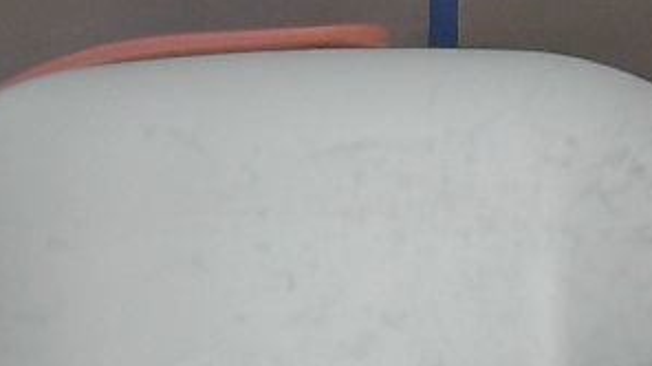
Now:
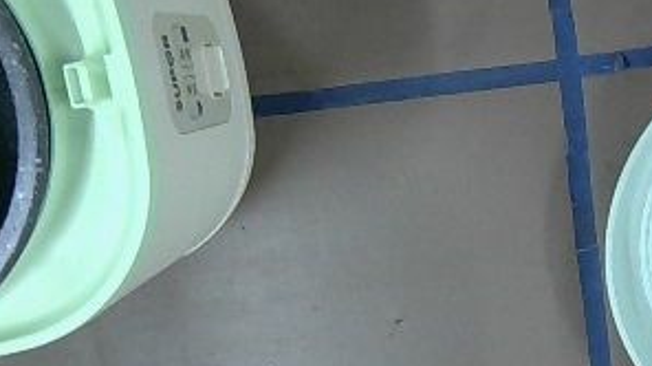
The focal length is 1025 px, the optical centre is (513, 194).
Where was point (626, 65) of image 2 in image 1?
out of view
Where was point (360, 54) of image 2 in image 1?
out of view
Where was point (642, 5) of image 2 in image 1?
out of view
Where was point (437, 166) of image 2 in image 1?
out of view
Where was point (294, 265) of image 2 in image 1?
out of view
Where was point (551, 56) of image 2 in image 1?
out of view
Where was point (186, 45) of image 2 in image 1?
out of view
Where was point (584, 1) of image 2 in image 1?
out of view
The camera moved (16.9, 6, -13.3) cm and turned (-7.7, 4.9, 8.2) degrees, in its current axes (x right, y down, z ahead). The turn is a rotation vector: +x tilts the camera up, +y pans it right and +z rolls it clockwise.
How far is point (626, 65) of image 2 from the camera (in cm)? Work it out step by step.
Same point in image 1: out of view, so can't triangulate
Depth ≈ 47.0 cm
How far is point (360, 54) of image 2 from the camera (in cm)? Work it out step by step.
Same point in image 1: out of view, so can't triangulate
Depth ≈ 47.6 cm
